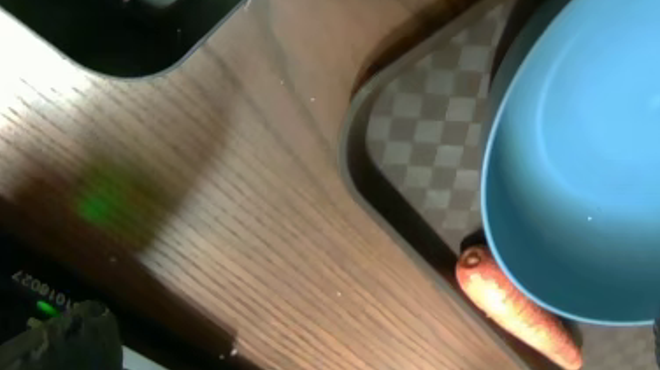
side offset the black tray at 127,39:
0.09 meters to the left
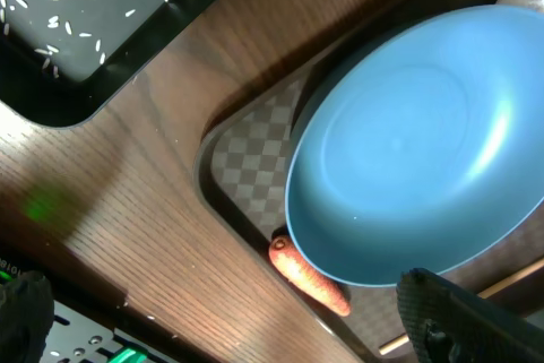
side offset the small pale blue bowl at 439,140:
0.16 meters to the right
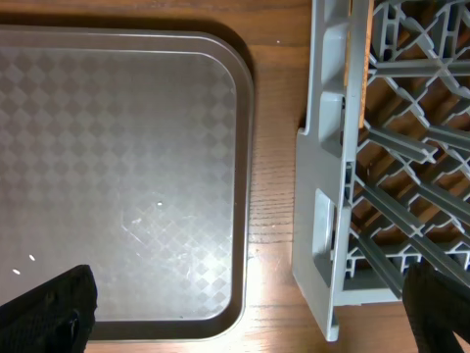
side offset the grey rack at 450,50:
0.17 meters to the right
